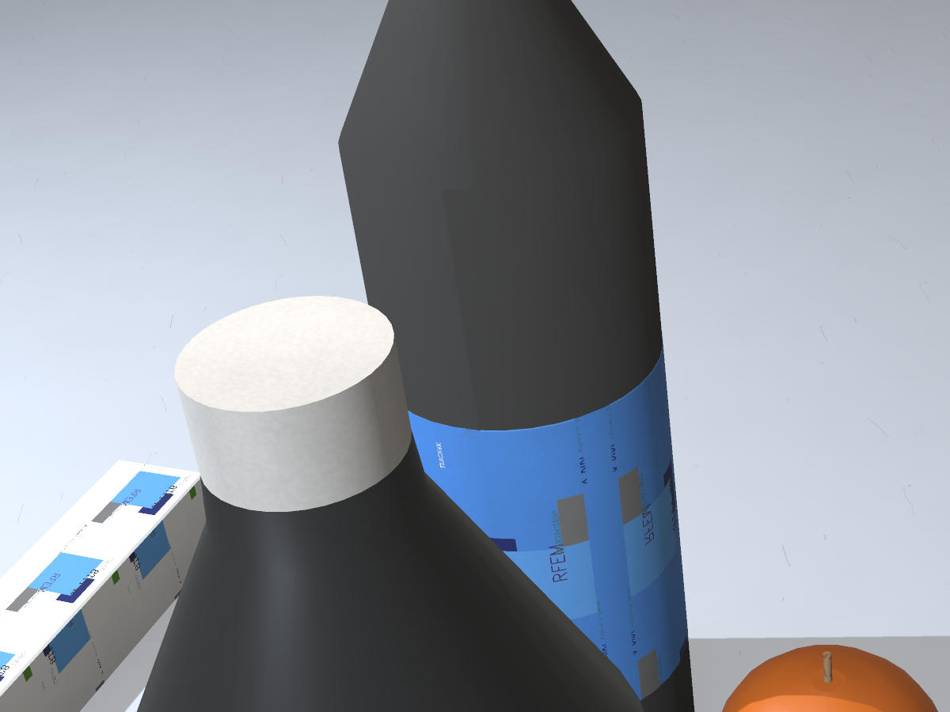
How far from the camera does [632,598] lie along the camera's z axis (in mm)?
533

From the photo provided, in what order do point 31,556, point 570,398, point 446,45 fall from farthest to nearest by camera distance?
point 31,556
point 570,398
point 446,45

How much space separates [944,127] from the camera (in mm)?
987

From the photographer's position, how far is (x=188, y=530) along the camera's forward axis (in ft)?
2.297

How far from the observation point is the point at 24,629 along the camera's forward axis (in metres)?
0.631

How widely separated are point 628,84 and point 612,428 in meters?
0.100

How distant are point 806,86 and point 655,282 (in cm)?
59.8

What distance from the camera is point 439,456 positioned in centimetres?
50.5

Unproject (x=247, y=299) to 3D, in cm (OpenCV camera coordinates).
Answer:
(-12.3, -3.1, 91.7)

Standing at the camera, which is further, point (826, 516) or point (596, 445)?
point (826, 516)

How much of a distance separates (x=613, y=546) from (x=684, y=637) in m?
0.068

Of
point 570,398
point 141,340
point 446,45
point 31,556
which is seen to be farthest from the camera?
point 141,340

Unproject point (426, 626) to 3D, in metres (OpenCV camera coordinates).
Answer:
(-0.007, 0.037, 0.233)

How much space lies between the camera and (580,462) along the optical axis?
49.9cm

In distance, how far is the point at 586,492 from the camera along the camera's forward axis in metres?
0.505

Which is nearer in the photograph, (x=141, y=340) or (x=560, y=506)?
(x=560, y=506)

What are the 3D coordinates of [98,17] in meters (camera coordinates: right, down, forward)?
(-0.304, -0.274, 1.371)

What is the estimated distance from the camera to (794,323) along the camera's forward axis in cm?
82.1

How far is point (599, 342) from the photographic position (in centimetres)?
48.3

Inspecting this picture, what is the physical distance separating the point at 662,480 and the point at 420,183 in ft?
0.437

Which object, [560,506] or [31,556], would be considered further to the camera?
[31,556]

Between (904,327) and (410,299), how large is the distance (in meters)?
0.394

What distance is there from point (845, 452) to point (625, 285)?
27.4 cm
